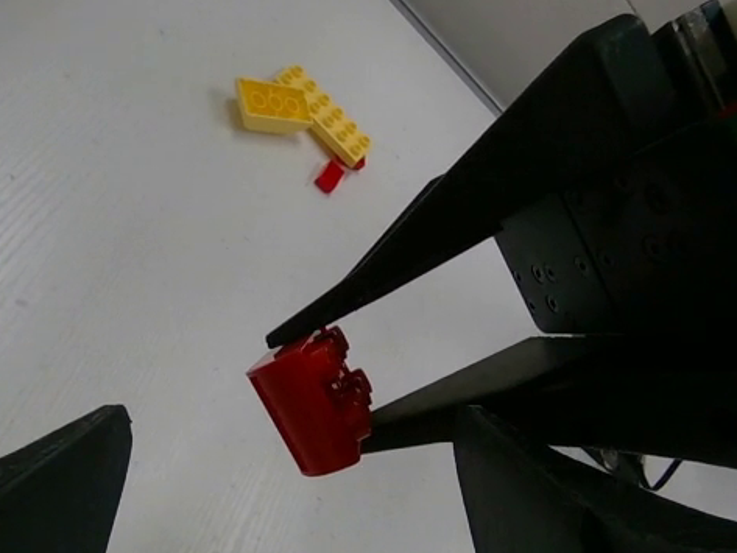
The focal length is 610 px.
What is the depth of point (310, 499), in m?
0.417
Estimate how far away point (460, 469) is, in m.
0.143
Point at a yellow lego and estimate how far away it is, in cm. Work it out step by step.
Position in the image: (332, 128)
Edge pixels: (280, 72), (362, 158)
Span in pixels = sqrt((362 - 280)^2 + (158 - 72)^2) = 119 px
Physical span ≈ 9.5 cm
Distance from the camera = focal length * physical span / span in pixels = 610 * 9.5 / 119 = 48.7 cm
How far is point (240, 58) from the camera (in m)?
0.484
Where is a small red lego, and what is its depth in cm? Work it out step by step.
Position in the image: (315, 401)
Edge pixels: (290, 345), (352, 464)
Span in pixels = sqrt((352 - 290)^2 + (464 - 345)^2) = 134 px
Physical span ≈ 3.4 cm
Distance from the camera = focal length * physical span / span in pixels = 610 * 3.4 / 134 = 15.5 cm
